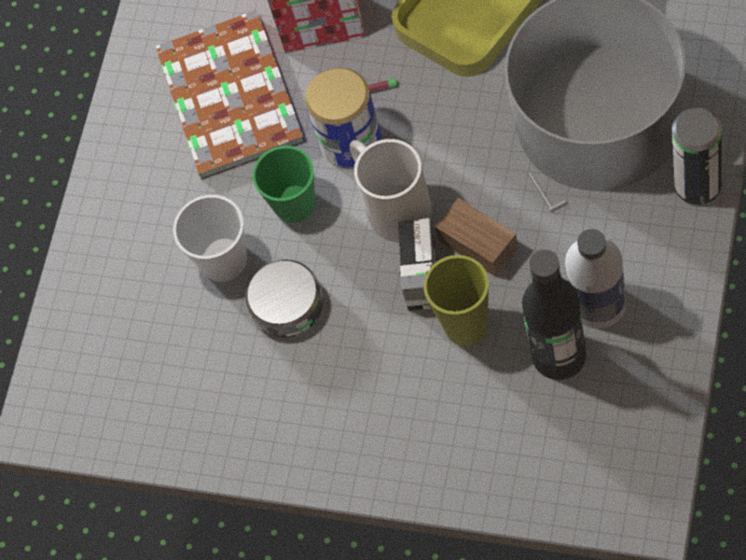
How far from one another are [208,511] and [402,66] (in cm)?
95.2

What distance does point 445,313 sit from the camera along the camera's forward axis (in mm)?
2354

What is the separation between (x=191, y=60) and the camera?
2648 mm

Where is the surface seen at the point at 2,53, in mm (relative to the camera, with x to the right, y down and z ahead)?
(-624, -381, 3718)

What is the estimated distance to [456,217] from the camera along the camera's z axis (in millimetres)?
2480

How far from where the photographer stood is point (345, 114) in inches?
97.41

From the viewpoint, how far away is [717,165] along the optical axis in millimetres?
2420

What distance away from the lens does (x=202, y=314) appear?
8.250ft

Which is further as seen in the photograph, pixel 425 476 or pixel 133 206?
pixel 133 206

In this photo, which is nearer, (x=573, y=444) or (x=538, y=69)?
(x=573, y=444)

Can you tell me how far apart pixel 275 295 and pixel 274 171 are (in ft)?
0.508

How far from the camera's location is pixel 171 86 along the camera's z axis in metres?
2.636

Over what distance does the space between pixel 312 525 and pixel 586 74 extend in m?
0.982

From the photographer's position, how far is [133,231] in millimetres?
2574

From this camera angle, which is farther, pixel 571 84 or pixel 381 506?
pixel 571 84

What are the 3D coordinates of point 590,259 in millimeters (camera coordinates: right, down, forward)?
(229, -22, 2318)

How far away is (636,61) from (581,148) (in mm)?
204
